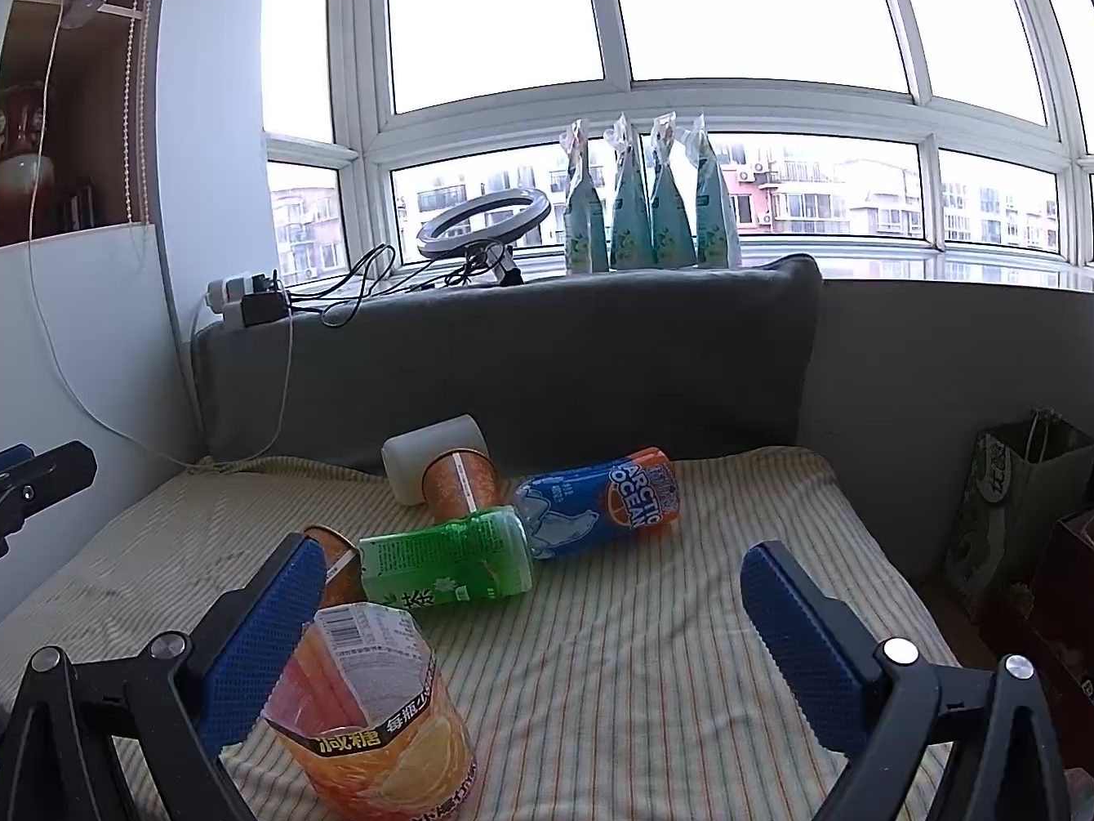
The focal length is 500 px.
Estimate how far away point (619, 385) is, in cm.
53.9
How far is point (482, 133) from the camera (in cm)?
117.2
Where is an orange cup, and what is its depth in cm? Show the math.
Position in the image: (460, 485)
Edge pixels: (423, 495), (495, 470)
Apparent size = √((495 − 423)² + (495 − 470)²) = 76 px
True size ≈ 6.7 cm
Distance from the camera = focal length × true size ÷ apparent size = 500 × 6.7 ÷ 76 = 44.1 cm
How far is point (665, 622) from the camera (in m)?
0.296
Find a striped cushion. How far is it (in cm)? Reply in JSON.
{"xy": [655, 769], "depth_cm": 19.5}
